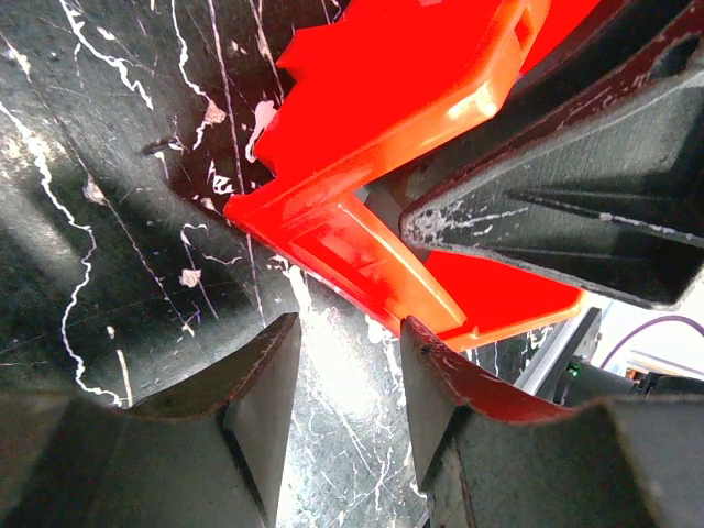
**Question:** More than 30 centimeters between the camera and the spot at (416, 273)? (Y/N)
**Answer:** N

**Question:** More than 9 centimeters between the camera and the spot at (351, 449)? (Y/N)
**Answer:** Y

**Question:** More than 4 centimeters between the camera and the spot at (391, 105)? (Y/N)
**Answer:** Y

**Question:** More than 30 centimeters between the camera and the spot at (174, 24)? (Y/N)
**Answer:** N

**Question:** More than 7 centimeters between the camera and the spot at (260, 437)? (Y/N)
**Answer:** Y

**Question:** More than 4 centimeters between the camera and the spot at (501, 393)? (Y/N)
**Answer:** Y

